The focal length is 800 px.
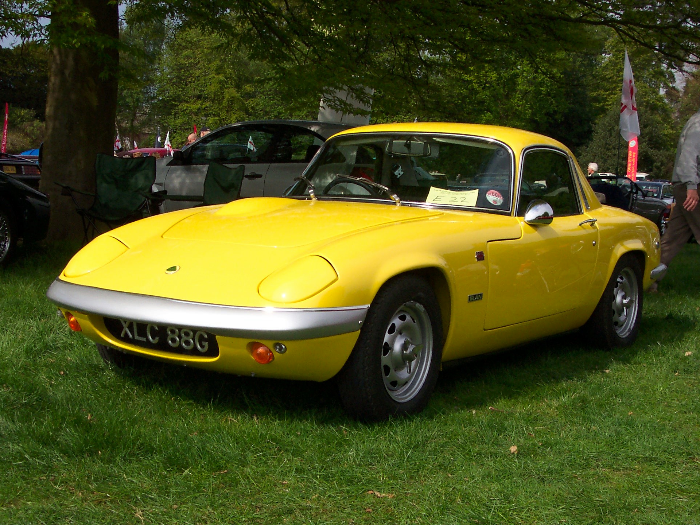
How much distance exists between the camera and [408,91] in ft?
33.2

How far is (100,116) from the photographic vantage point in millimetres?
8885

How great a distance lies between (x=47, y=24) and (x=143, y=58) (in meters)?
1.10

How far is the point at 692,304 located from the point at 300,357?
5.02m

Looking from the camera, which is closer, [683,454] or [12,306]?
[683,454]

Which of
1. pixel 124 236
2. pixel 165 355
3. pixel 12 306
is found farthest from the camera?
pixel 12 306

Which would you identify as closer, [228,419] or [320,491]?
[320,491]

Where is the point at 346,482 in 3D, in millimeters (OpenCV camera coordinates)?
(-13, 829, 3032)

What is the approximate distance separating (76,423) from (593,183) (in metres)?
8.87

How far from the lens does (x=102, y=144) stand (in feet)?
29.4

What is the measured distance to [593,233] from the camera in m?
5.06

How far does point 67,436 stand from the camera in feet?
10.5

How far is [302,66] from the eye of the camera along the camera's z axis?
28.8ft

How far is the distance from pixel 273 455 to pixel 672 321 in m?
4.37

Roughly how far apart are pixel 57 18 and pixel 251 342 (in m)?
4.56

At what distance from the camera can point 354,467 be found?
3.14 meters

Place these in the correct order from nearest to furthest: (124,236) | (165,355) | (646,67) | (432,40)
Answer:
1. (165,355)
2. (124,236)
3. (432,40)
4. (646,67)

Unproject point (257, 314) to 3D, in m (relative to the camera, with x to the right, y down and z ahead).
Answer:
(-0.37, 0.21, 3.23)

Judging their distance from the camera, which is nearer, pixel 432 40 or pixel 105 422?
pixel 105 422

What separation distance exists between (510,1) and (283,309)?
662cm

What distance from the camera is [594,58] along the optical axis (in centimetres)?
4931

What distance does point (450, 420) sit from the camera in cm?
375

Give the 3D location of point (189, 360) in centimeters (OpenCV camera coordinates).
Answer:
(-68, 42, 343)
